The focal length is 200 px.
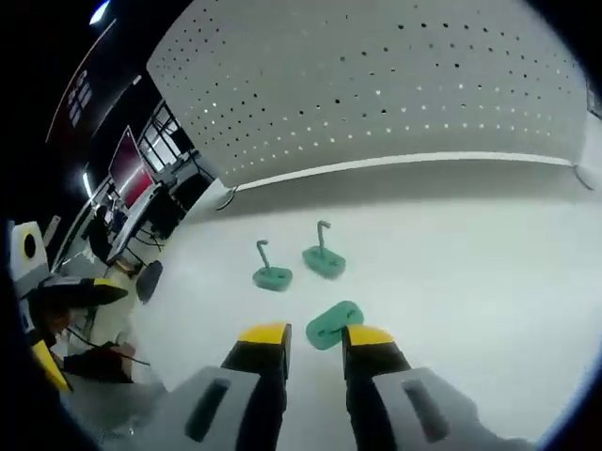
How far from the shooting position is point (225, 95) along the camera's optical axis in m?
0.226

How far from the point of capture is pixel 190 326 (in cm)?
19.8

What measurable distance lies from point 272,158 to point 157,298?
0.339 m

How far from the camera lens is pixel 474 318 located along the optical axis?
0.312ft

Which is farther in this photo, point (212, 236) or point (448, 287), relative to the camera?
point (212, 236)

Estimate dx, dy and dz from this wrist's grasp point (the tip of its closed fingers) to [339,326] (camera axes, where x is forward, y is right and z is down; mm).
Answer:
(5, 7, 14)

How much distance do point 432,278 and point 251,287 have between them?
0.176 m

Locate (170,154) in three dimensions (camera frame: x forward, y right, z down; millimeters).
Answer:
(4334, -4123, -2205)

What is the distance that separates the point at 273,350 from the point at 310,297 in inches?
3.80

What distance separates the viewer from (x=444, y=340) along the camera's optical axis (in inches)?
3.84

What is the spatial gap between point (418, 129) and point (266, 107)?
0.203 meters

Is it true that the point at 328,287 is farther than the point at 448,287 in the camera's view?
Yes

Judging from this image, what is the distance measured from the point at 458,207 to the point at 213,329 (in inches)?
11.47

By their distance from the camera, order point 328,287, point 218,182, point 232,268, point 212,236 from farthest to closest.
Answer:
point 218,182 → point 212,236 → point 232,268 → point 328,287

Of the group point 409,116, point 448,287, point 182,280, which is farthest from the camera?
point 182,280

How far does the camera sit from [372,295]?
0.478ft

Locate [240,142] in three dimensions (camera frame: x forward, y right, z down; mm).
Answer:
(296, -124, -150)

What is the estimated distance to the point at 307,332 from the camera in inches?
5.60

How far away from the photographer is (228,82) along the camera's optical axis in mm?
207

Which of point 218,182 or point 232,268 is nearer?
point 232,268

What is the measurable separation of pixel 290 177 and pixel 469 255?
0.957 feet

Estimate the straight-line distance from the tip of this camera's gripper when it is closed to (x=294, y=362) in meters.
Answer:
0.054

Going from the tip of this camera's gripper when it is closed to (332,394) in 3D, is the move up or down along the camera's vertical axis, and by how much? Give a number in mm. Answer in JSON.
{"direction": "down", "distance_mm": 59}

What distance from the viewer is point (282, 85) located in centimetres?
20.2

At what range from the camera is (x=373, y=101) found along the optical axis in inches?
7.47

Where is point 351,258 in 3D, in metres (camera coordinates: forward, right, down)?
(0.178, 0.034, 0.025)

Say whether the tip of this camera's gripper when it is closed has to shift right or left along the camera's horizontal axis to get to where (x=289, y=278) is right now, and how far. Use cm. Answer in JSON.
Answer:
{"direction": "left", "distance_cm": 3.5}
